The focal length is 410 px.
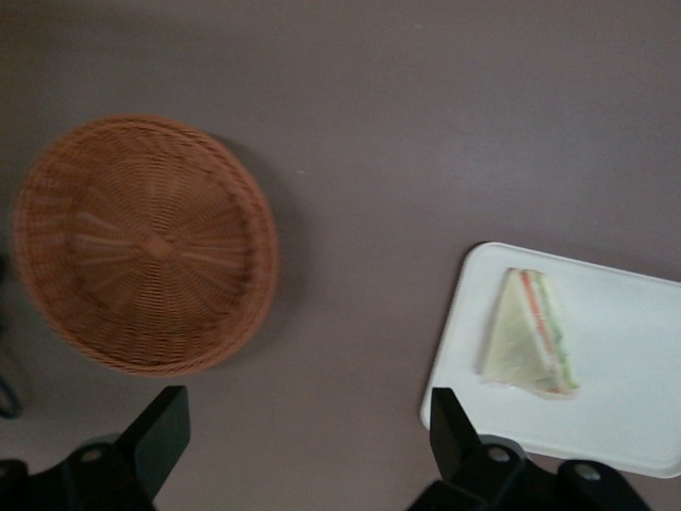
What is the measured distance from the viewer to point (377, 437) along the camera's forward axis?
1.795 feet

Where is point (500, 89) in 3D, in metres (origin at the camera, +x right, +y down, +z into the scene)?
(0.176, -0.191, 0.458)

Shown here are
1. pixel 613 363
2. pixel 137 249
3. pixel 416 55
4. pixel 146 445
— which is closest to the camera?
pixel 146 445

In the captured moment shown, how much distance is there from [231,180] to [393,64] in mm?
219

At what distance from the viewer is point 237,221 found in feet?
1.537

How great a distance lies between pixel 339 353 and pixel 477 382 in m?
0.179

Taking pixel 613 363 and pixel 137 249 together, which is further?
pixel 613 363

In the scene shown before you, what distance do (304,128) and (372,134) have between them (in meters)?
0.078

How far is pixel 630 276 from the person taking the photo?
0.498 metres

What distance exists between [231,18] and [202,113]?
10.5cm

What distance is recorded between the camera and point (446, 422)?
12.3 centimetres

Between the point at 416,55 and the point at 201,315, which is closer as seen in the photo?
the point at 416,55

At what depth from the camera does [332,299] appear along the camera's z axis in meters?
0.509

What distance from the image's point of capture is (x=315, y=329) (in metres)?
0.517

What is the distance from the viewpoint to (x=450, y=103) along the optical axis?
46.2cm

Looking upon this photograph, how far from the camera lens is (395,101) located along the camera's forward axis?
0.462 metres

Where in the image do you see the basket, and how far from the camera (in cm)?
(144, 245), 48.7 cm

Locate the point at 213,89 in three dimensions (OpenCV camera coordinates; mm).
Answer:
(-146, -191, 460)
